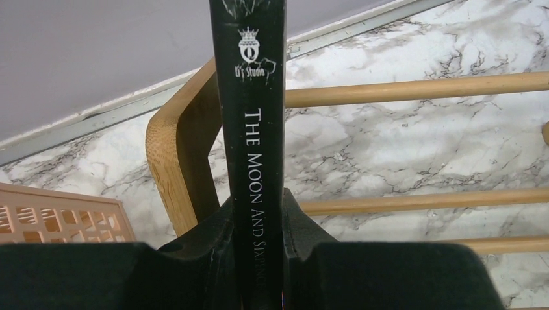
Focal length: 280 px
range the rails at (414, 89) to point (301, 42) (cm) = 21.0
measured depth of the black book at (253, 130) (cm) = 7.4
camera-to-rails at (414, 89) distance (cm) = 21.7
